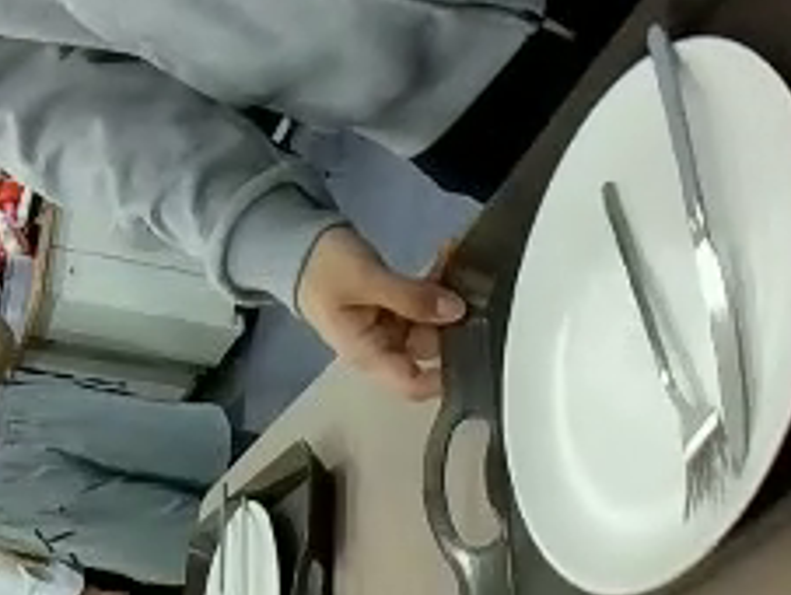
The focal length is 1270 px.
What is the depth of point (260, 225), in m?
0.77
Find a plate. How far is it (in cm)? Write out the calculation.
Position in the image: (596, 467)
Endpoints: (595, 594), (733, 44)
Apparent size = √((733 - 595)² + (594 - 44)²) = 567 px
Real size ≈ 25.4 cm
Distance = focal length · real size / apparent size = 1270 · 25.4 / 567 = 56.9 cm
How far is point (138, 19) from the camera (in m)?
0.74
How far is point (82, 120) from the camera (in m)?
0.81
